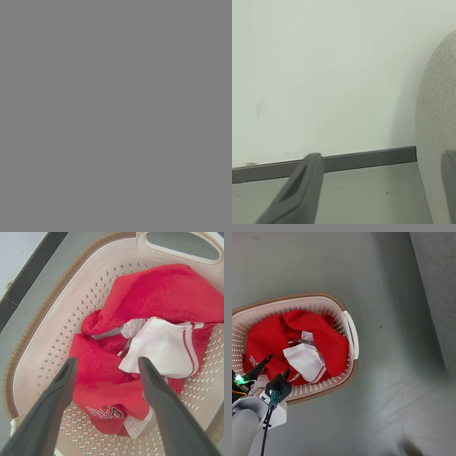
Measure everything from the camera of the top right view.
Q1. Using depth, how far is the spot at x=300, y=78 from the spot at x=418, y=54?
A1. about 19.8 cm

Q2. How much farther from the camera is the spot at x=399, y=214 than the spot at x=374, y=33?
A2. about 7.7 cm

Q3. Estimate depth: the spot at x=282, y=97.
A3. about 53.7 cm

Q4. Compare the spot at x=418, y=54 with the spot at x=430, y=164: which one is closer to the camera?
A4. the spot at x=430, y=164

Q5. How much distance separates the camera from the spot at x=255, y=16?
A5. about 45.3 cm

